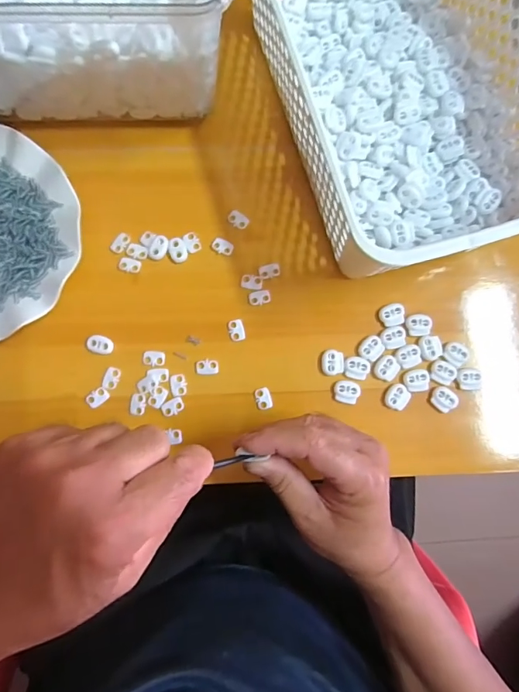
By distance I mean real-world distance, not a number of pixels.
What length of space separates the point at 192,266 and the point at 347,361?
15.9 cm

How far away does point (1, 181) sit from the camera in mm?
375

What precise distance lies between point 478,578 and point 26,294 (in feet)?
3.476

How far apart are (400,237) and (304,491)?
0.219m

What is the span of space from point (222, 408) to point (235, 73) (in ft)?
1.018

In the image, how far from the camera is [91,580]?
177mm

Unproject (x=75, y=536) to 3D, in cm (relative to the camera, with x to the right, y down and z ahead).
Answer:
(-7.3, 7.5, 17.1)

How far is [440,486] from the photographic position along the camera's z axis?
40.36 inches

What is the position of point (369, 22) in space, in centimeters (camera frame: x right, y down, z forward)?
(9.9, -29.1, 39.1)

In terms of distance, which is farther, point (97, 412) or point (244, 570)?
point (244, 570)

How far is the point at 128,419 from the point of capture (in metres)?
0.368

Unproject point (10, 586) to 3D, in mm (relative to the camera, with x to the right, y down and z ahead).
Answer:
(-100, 97, 175)

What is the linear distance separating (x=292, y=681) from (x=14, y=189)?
0.439 meters

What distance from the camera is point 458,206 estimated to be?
36.5 centimetres

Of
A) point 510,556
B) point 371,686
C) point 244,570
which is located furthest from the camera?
point 510,556

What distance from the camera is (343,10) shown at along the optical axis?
38.9cm

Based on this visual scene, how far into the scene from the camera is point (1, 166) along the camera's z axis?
1.240 ft

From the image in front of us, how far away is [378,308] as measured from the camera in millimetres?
383

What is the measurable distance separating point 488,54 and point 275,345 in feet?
1.008

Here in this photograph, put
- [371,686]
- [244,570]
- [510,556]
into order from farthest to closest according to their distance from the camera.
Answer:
1. [510,556]
2. [244,570]
3. [371,686]

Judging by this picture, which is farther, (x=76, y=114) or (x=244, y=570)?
(x=244, y=570)

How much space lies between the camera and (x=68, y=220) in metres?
0.370
